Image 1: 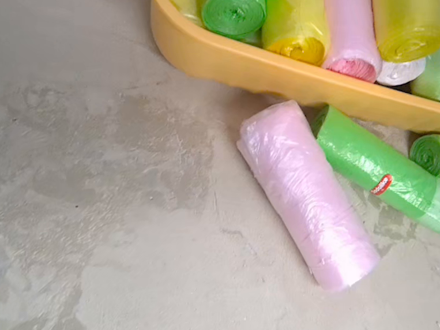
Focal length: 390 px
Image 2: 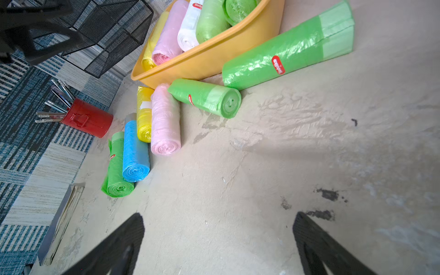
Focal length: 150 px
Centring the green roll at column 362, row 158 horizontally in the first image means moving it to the left.
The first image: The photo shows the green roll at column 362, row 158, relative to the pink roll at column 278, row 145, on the right.
